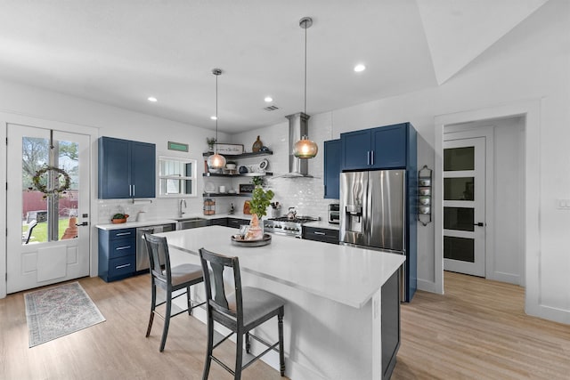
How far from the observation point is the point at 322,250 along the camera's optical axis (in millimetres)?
2344

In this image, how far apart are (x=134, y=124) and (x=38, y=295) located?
2.98 metres

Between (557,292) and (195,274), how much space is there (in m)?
3.90

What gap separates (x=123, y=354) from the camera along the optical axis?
7.57 feet

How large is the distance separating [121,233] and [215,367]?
2.96 m

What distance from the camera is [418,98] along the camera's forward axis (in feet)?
12.4

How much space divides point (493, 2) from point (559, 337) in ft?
10.3

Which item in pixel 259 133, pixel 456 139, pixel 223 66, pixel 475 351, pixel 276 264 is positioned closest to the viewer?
pixel 276 264

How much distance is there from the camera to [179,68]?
3086 millimetres

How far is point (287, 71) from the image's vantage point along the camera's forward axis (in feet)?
10.4

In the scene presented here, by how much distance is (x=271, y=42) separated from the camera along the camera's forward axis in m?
2.54

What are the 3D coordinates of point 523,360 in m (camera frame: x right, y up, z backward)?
(2.02, -1.45, -2.21)

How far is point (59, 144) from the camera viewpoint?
3.98 meters

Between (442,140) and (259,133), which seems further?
(259,133)

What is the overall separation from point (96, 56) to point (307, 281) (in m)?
3.20

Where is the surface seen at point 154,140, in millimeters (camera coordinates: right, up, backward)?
(-2544, 973, -5074)

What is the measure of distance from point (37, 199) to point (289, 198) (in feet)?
13.2

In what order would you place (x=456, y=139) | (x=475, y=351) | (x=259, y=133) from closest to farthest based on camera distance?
(x=475, y=351), (x=456, y=139), (x=259, y=133)

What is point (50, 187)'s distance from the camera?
12.8 feet

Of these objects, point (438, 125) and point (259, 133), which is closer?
point (438, 125)

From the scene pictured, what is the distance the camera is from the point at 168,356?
7.50 ft

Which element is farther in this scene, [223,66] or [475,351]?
[223,66]

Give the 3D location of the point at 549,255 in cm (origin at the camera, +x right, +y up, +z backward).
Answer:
(295, -74, -291)
